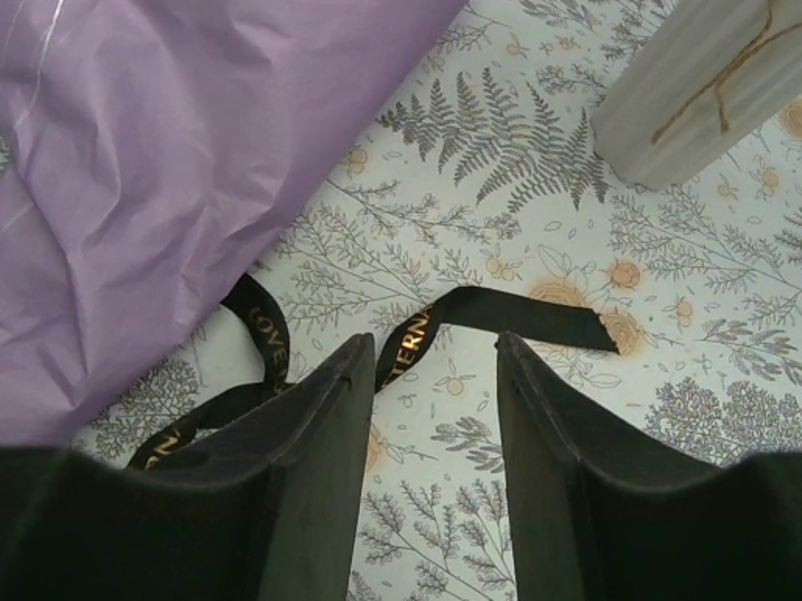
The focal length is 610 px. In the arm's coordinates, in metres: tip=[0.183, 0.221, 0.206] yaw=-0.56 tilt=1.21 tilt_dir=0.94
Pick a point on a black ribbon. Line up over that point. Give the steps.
Black ribbon: at (478, 309)
Where the gripper would land: (369, 420)
Error right in the picture ≈ 0.061 m
Error up in the picture ≈ 0.065 m
Picture right, in the arm's axes = (cos(yaw), sin(yaw)) = (cos(-0.56), sin(-0.56)) = (0.847, -0.531)
Picture up, in the arm's axes = (-sin(yaw), cos(yaw)) = (0.531, 0.847)
Move = error right * picture right + error up * picture up = 0.061 * (0.847, -0.531) + 0.065 * (0.531, 0.847) = (0.086, 0.023) m
Target = tip + move = (0.183, 0.221) + (0.086, 0.023) = (0.269, 0.244) m
Length of the move = sqrt(0.086^2 + 0.023^2) = 0.089 m
Lined up before the move (within 0.02 m)? 0.089 >= 0.02, so no
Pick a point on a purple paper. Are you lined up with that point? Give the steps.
Purple paper: at (184, 64)
Where the gripper would land: (369, 420)
Error right in the picture ≈ -0.098 m
Error up in the picture ≈ 0.149 m
Picture right, in the arm's axes = (cos(yaw), sin(yaw)) = (cos(-0.56), sin(-0.56)) = (0.847, -0.531)
Picture up, in the arm's axes = (-sin(yaw), cos(yaw)) = (0.531, 0.847)
Move = error right * picture right + error up * picture up = -0.098 * (0.847, -0.531) + 0.149 * (0.531, 0.847) = (-0.004, 0.178) m
Target = tip + move = (0.183, 0.221) + (-0.004, 0.178) = (0.179, 0.399) m
Length of the move = sqrt((-0.004)^2 + 0.178^2) = 0.178 m
Lined up (within 0.02 m)? 0.178 >= 0.02, so no
